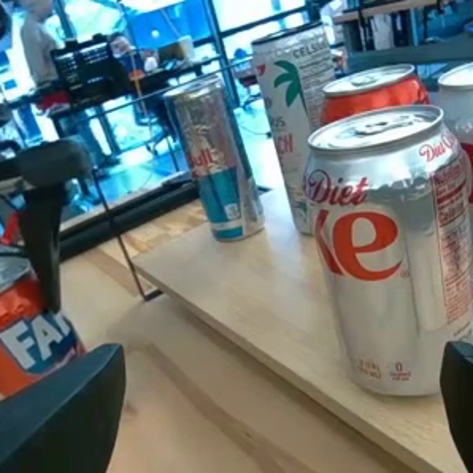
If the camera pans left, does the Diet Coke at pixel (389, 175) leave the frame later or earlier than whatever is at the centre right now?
Earlier.
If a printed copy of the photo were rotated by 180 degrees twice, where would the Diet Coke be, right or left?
Right.
